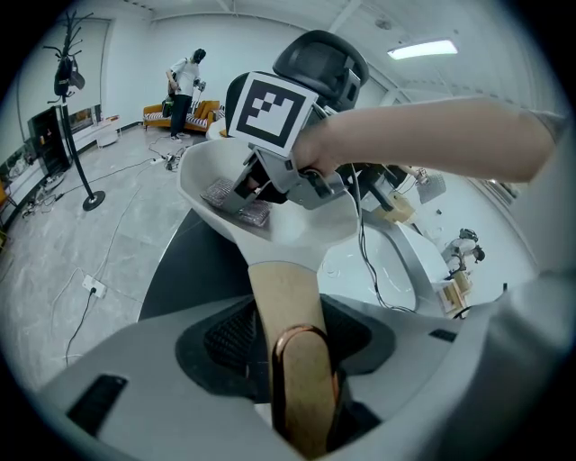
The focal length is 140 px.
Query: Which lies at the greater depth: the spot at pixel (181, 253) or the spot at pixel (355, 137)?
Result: The spot at pixel (181, 253)
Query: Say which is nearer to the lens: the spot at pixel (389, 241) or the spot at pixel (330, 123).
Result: The spot at pixel (330, 123)
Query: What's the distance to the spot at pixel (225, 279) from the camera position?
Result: 0.169 metres
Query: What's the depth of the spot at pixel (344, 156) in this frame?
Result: 0.127 metres
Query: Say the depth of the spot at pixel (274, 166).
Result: 0.128 metres
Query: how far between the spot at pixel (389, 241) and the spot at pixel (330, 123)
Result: 0.482 metres
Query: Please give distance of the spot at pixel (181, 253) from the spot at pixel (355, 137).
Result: 0.258 metres
